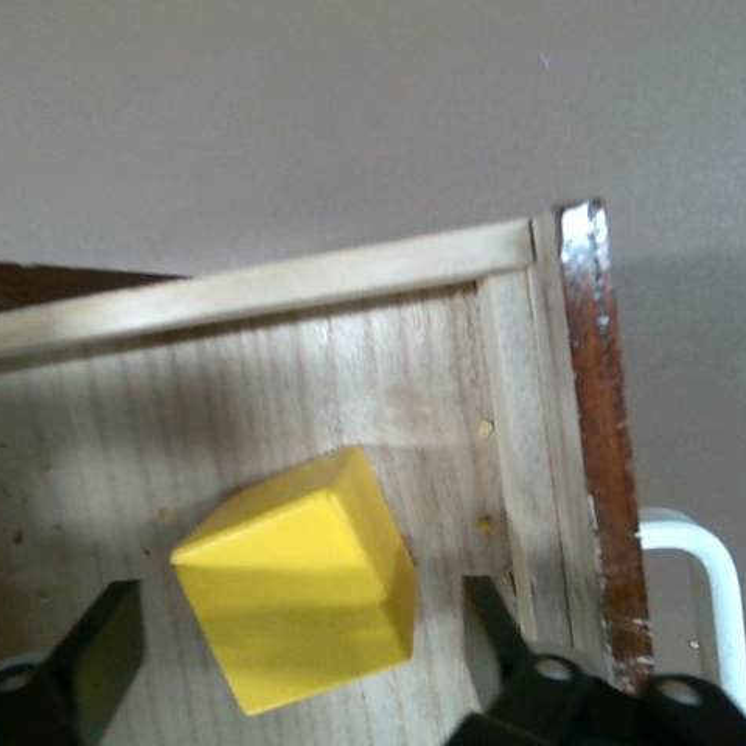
Q: Which way is the white U-shaped bar handle at pixel (x=728, y=600) from the fingertips, left or right, and how far? Report lengths in inches. Roughly is fine.
A: right by 4in
Q: the small bright yellow cube at pixel (x=300, y=599) less than 2.2in from the end effector fingertips
A: yes
